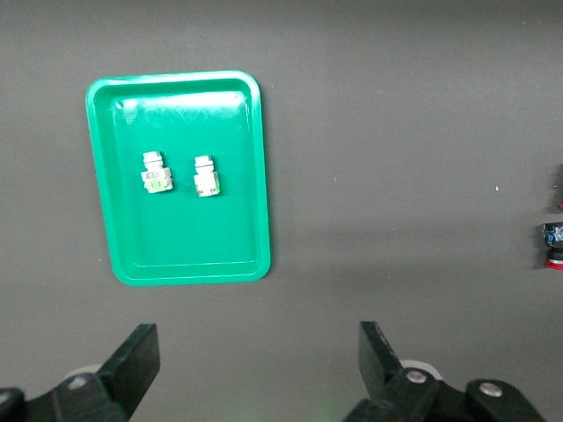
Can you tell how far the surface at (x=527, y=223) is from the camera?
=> 58 centimeters.
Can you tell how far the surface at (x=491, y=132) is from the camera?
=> 55 centimeters.
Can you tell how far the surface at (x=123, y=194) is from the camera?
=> 57 centimeters.
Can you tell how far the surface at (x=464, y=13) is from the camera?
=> 51 centimeters.
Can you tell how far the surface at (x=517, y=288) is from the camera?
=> 60 centimeters.
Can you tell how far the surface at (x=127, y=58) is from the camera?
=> 53 centimeters.
